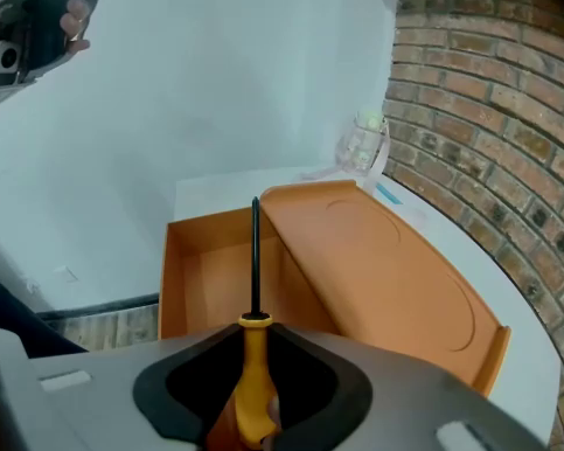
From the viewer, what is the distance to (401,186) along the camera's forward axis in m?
0.49

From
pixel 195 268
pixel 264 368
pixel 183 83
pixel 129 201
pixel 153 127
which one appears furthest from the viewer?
pixel 129 201

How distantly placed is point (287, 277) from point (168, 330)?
13.2 centimetres

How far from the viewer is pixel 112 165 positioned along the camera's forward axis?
359 mm

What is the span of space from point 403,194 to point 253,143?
0.44 metres

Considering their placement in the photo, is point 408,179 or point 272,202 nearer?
point 272,202

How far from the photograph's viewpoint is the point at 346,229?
0.560 feet

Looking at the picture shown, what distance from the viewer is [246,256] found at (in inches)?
8.29

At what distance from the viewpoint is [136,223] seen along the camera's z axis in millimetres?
503

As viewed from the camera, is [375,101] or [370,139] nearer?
[370,139]

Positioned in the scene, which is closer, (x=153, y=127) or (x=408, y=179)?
(x=153, y=127)

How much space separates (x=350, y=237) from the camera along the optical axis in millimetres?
162

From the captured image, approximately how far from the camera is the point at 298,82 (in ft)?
1.32

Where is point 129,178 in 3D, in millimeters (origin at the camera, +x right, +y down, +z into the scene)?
(-455, -153, 407)

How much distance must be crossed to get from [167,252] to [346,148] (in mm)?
517

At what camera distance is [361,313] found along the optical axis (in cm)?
10.7

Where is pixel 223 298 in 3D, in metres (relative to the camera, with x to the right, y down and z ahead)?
(-0.060, 0.076, 0.166)

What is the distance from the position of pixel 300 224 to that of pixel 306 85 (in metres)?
0.45

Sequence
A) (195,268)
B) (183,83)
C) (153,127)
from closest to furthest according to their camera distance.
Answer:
(195,268)
(183,83)
(153,127)

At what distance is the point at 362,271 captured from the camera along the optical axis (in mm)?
134

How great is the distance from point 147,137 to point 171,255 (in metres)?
0.42

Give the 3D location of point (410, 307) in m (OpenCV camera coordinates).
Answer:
(0.097, 0.059, 0.110)

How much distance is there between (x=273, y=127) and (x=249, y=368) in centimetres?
52.7
